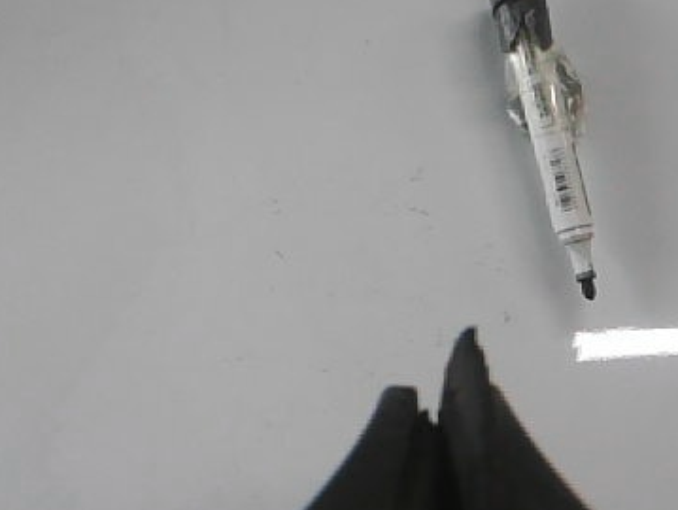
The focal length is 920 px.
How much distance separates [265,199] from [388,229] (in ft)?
0.167

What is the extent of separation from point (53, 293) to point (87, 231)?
0.027m

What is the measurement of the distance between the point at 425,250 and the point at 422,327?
0.099ft

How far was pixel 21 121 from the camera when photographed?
39.7 centimetres

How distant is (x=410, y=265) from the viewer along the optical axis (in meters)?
0.358

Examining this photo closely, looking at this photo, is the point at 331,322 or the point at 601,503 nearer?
the point at 601,503

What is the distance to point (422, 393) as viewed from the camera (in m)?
0.349

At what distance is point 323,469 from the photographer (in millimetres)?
350

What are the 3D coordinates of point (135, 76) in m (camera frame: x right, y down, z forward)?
(-0.083, -0.073, 0.392)

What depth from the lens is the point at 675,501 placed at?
325 mm

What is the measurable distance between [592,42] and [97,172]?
20.5 centimetres

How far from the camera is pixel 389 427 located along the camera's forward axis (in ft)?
0.357

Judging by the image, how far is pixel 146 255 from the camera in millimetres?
378

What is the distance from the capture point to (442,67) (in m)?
0.369

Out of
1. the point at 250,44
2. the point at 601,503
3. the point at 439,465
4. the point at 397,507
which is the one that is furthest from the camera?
the point at 250,44

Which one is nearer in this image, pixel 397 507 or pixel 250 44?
pixel 397 507

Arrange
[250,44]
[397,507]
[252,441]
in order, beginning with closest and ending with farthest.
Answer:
[397,507] → [252,441] → [250,44]

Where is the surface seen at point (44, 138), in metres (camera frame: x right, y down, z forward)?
(-0.118, -0.047, 0.394)

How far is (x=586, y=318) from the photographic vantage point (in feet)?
1.122

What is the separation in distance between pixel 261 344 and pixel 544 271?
0.369 ft

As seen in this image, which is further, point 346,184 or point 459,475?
point 346,184

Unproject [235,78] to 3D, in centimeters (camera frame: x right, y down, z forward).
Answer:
(-4.2, -7.2, 38.4)

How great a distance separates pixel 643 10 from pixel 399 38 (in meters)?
0.098
